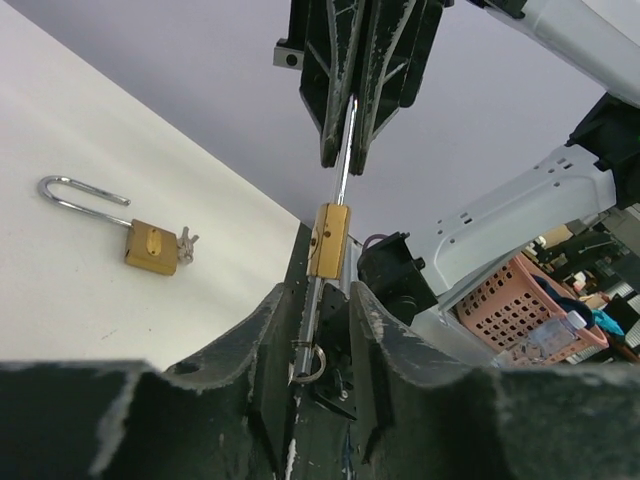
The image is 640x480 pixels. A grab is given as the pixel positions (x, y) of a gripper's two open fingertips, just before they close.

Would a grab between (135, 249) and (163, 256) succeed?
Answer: No

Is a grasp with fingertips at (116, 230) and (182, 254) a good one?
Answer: Yes

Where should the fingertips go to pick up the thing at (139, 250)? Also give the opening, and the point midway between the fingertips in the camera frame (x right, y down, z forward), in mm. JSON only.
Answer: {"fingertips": [[114, 238], [183, 260]], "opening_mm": 69, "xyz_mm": [-174, 11, 383]}

